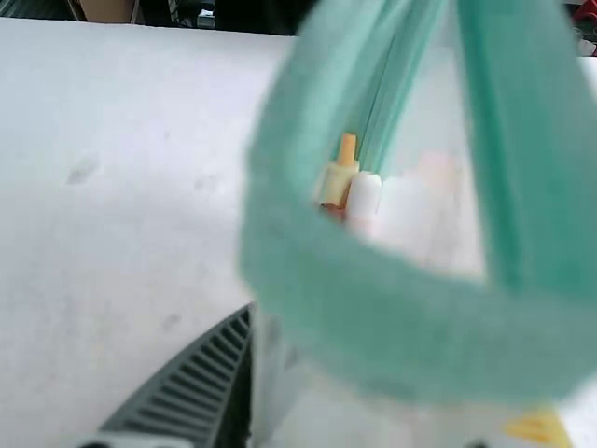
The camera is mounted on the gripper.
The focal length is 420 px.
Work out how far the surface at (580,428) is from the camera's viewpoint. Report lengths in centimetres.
23.7 cm
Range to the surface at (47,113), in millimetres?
358 mm
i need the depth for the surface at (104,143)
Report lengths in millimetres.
345 mm
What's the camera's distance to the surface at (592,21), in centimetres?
142.0 cm
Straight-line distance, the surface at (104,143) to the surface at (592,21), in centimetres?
170.2 cm
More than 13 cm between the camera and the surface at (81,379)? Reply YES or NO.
YES
